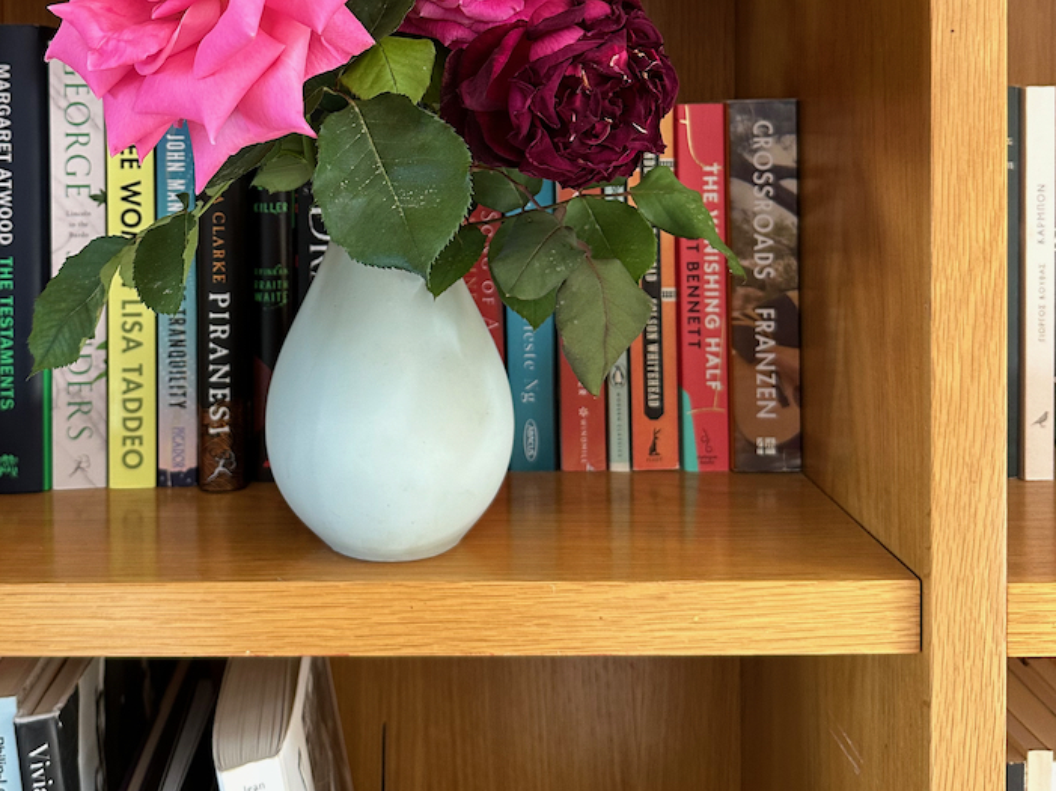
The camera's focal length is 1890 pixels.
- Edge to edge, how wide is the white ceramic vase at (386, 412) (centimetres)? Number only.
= 11.1
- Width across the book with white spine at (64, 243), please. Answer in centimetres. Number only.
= 3.5
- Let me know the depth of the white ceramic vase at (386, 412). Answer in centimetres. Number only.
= 85.3
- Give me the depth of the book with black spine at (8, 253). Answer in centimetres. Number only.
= 98.1
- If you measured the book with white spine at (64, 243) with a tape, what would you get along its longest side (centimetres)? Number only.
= 21.7
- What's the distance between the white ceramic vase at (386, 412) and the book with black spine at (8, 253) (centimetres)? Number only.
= 24.2
